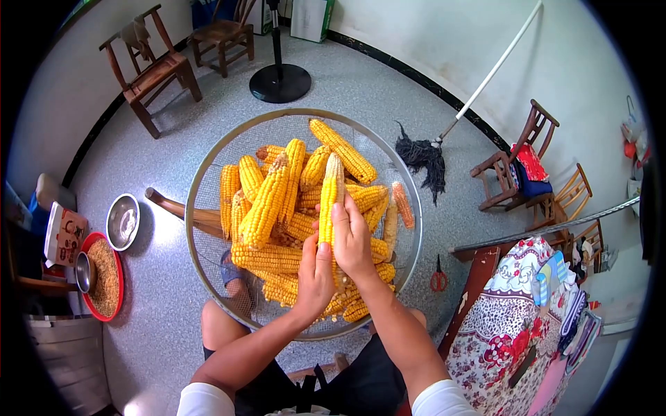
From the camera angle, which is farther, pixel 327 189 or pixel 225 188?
pixel 225 188

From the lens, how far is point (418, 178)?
1.039 meters

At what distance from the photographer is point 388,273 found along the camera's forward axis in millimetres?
446

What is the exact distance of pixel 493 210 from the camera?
1.094 metres

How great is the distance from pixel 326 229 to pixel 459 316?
71.8cm

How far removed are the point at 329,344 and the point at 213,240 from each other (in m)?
0.637

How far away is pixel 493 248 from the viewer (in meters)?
0.684

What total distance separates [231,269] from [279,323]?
0.528 metres

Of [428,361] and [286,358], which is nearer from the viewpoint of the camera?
[428,361]

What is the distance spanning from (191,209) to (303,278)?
0.269 m

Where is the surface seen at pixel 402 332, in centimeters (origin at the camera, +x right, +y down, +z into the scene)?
(11.5, 19.7, 28.9)

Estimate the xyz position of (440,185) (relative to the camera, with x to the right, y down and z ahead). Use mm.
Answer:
(586, -130, 1037)

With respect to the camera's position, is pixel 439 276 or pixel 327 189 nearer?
pixel 327 189

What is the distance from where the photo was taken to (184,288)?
2.295ft

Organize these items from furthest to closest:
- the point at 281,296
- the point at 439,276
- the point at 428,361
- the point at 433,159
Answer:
the point at 433,159 > the point at 439,276 > the point at 281,296 > the point at 428,361

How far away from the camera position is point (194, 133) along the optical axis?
91.1cm

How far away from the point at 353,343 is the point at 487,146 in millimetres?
1602

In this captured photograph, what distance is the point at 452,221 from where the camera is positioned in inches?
40.08

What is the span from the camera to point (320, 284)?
0.300 metres

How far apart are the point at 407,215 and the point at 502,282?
19.23 inches

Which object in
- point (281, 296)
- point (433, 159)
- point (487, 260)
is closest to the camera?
point (281, 296)

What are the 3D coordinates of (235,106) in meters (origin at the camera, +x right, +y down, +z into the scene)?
(-0.536, -0.581, 1.006)

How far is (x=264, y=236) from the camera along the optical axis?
332 mm
